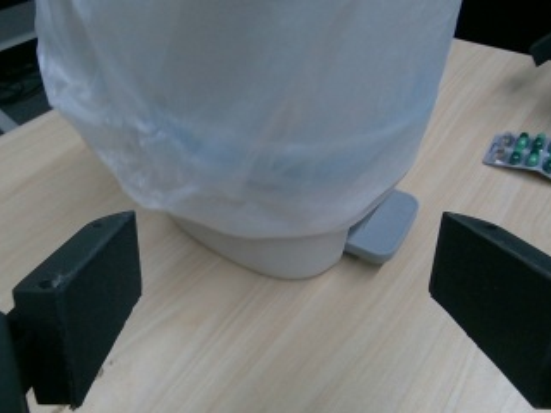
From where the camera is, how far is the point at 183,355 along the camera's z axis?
24.3 cm

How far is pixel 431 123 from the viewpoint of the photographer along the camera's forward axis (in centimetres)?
41.6

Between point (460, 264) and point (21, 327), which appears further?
point (460, 264)

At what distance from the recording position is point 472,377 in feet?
0.768

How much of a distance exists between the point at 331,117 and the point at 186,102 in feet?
0.214

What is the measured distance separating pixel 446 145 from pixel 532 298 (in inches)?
13.75

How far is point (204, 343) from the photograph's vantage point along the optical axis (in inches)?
9.82

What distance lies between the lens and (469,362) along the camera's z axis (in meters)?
0.240

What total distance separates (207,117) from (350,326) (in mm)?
172

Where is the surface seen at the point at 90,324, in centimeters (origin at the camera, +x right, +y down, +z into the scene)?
(-3.6, 2.3, 7.1)

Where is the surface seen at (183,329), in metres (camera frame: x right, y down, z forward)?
(-0.065, 0.086, 0.256)

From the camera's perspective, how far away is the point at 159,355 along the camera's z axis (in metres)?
0.243

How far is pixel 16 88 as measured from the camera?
182.0 centimetres

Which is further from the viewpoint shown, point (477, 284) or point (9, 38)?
point (9, 38)

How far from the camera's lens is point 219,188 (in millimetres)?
194

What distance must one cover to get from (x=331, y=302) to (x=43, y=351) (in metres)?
0.226

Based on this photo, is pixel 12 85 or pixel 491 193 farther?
pixel 12 85
